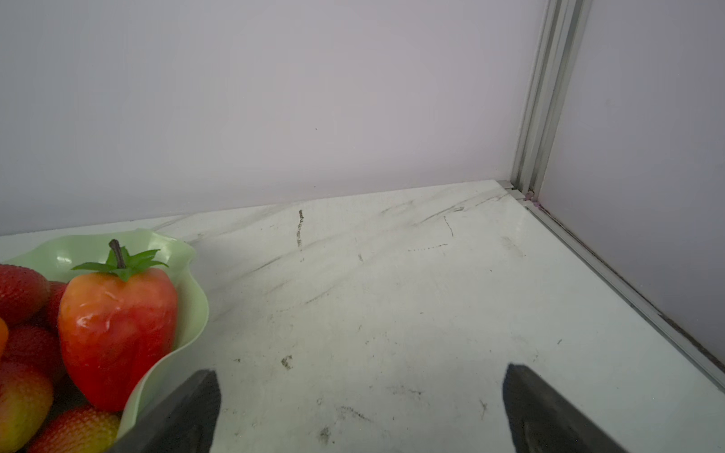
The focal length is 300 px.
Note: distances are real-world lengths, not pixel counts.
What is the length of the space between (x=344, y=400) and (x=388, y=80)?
330mm

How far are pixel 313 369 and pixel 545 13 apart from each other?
0.448 m

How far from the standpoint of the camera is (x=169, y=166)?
39.2 centimetres

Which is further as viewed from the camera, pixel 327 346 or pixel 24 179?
pixel 24 179

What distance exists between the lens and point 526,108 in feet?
1.381

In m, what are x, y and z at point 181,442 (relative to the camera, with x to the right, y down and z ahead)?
(-0.047, 0.052, 0.080)

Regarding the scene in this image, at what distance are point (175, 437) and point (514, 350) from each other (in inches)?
8.80

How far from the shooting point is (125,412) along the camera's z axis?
0.145 m

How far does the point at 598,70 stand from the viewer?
1.102 ft

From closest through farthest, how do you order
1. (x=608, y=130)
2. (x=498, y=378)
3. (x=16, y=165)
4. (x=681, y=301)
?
(x=498, y=378)
(x=681, y=301)
(x=608, y=130)
(x=16, y=165)

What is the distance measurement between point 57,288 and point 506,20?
492mm

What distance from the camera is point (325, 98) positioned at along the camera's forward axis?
0.376 m

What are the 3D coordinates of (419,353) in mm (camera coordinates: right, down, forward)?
(42, 88, 231)

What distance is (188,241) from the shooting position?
347 millimetres

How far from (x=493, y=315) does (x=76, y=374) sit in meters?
0.276

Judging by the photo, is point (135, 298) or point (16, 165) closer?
point (135, 298)

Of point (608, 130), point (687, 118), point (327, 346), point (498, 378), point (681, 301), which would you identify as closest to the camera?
point (498, 378)

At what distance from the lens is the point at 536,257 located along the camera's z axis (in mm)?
306

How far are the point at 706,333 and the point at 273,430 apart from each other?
0.366m

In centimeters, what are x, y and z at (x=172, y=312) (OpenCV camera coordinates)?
(-11.6, 4.9, 18.6)

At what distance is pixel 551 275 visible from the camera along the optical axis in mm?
288

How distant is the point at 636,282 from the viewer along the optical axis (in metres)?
0.330
